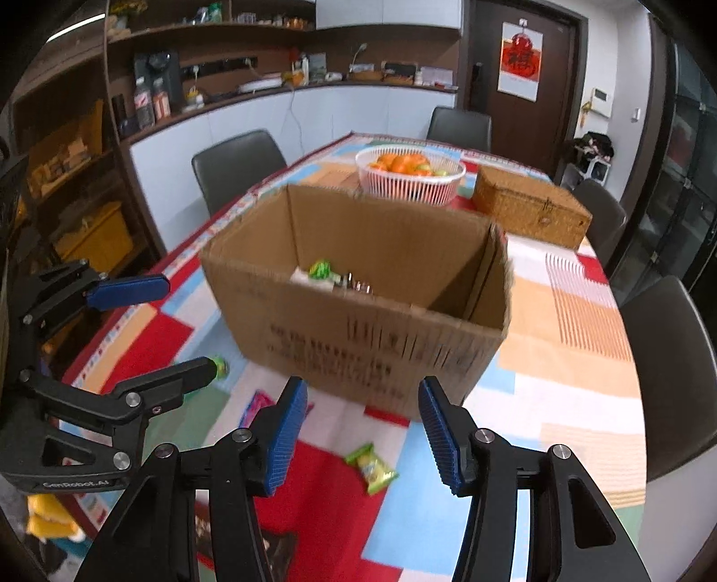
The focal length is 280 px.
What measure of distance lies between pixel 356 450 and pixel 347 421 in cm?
3.1

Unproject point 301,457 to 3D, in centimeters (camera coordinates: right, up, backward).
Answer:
(-5.7, -14.0, -22.7)

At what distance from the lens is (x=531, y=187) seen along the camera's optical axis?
1.501ft

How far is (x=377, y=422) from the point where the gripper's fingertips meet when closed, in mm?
145

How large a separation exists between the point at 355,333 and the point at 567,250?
547mm

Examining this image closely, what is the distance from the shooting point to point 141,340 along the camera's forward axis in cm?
30.8

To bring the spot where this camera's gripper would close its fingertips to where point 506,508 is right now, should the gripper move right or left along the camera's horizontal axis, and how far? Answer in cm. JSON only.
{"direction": "right", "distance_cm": 3.3}

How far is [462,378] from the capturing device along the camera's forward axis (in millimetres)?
168

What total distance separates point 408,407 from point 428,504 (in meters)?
0.096

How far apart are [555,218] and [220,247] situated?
22.41 inches

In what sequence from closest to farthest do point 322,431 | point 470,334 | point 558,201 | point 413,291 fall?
point 470,334 < point 322,431 < point 413,291 < point 558,201

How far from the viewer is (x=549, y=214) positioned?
17.01 inches

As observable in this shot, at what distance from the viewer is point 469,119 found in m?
1.271

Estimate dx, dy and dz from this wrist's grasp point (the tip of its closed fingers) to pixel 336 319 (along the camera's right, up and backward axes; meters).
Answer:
(-0.017, 0.030, -0.043)

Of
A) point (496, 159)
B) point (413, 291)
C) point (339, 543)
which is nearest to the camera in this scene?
point (339, 543)

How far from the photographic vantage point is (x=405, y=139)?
3.284 feet

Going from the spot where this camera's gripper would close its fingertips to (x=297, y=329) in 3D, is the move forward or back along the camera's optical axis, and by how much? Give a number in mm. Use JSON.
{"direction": "forward", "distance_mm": 70}

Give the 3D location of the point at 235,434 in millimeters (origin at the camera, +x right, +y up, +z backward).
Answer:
(-40, -40, -75)

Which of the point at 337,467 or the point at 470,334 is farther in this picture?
the point at 337,467

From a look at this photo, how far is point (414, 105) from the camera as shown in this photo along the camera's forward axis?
4.869ft

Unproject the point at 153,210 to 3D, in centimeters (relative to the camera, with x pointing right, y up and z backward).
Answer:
(-78.2, 36.5, -76.6)

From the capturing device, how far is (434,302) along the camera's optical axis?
1.042 ft

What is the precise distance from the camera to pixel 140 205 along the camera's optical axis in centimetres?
74.7

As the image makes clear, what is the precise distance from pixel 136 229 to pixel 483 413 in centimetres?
133.3

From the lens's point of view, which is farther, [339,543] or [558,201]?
[558,201]

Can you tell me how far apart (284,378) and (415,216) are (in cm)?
21.5

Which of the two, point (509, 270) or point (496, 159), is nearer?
point (509, 270)
